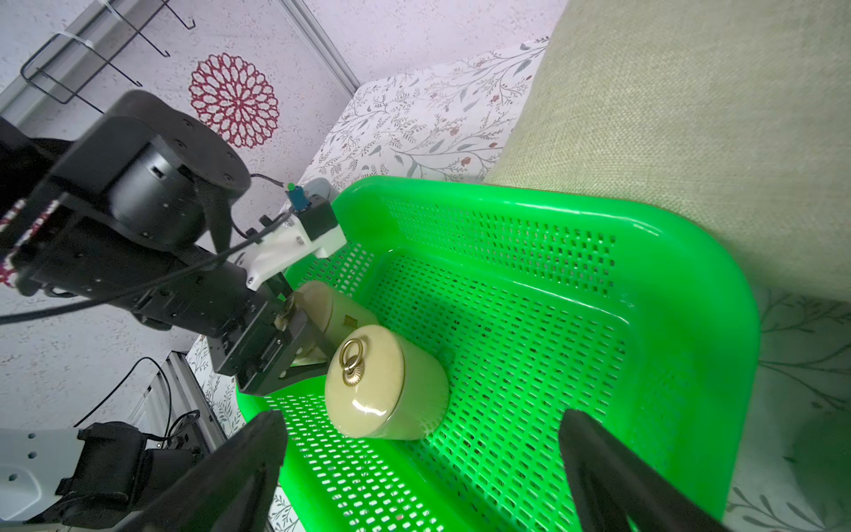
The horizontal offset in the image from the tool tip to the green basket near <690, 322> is 5.7 in to the right.
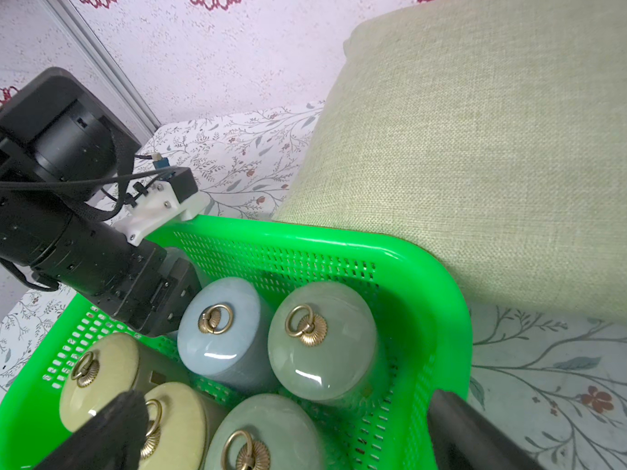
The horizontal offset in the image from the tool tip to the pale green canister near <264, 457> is 0.6 in to the left.
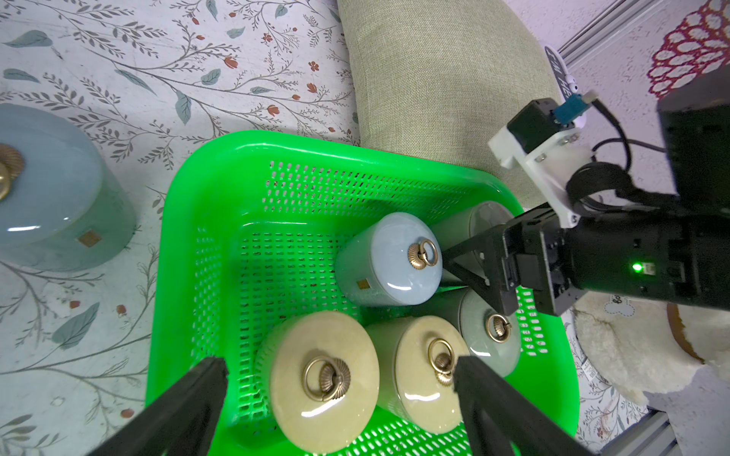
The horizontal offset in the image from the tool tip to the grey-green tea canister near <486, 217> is 5.4 in to the right.
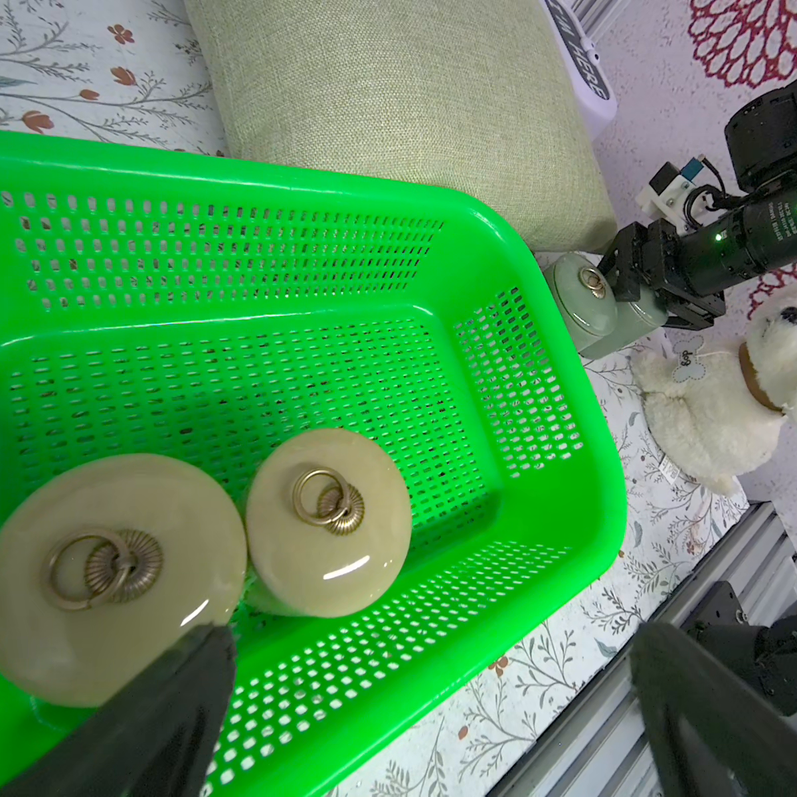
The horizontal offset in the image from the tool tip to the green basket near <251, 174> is 4.0 in to the left.
